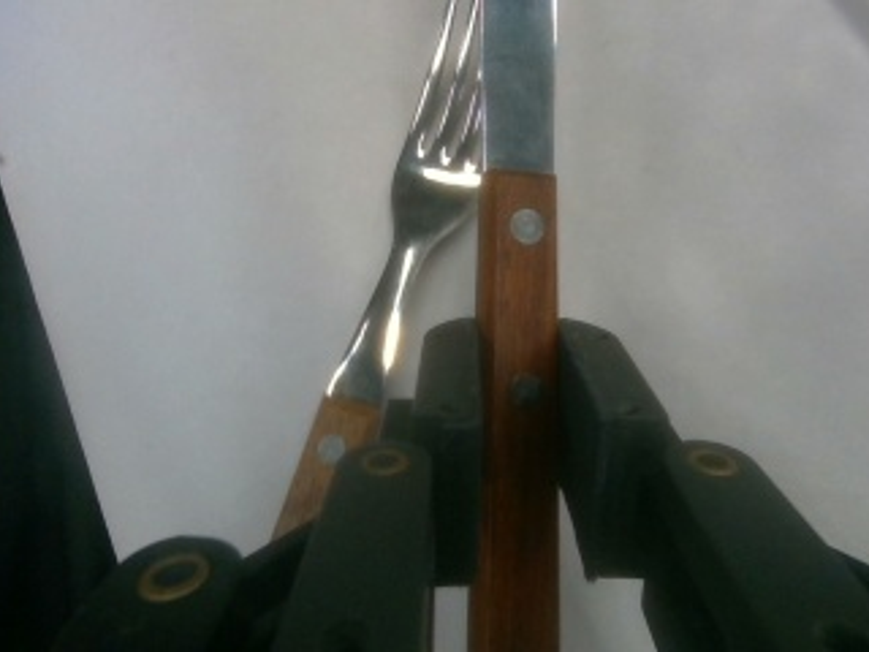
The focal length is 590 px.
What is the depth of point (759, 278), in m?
0.139
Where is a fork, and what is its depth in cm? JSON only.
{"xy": [438, 164], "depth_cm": 14.9}
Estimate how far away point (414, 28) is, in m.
0.160
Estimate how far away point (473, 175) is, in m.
0.147
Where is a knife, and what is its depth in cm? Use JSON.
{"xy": [514, 601], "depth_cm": 8.4}
